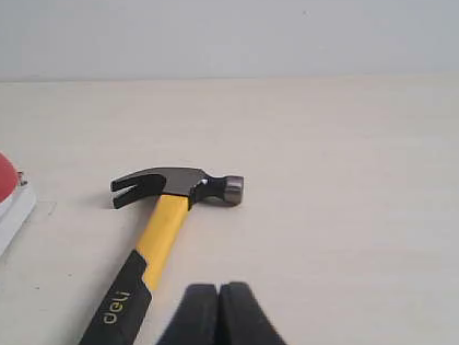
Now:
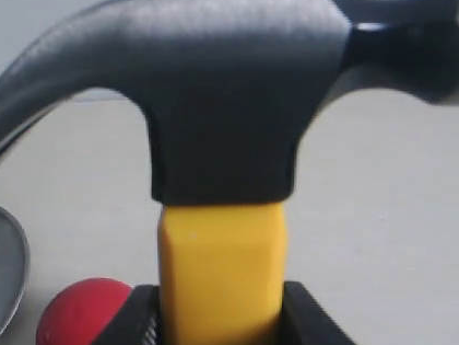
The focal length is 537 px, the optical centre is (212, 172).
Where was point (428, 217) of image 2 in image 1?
[298, 148]
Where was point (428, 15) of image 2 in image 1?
moved
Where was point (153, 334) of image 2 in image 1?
on the gripper
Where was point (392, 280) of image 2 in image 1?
[263, 184]
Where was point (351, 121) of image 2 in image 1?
[236, 95]
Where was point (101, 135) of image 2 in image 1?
out of view
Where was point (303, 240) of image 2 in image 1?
[184, 161]
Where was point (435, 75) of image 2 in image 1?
moved
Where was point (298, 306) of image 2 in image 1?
on the gripper
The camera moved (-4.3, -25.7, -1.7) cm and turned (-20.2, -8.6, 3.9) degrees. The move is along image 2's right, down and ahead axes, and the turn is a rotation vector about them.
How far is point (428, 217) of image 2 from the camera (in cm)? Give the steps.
In image 1: (298, 148)
Lens distortion: small
Corrected for the turn = (298, 148) rotated by (20.2, 8.6, -3.9) degrees = (387, -68)
Shift in y = -68 - 217 = -285 px
Pixels from centre = -68 - 172 = -240 px
Depth = (focal length · move down - pixels from centre · move ahead) / shift = (537 · (-25.7) - (-240) · (-1.7)) / (-285) = (-13800.9 - 408) / (-285) = -14208.9 / (-285) = 49.9 cm
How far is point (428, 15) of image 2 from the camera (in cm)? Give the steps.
In image 1: it moved, so can't triangulate
Depth ≈ 8.5 cm
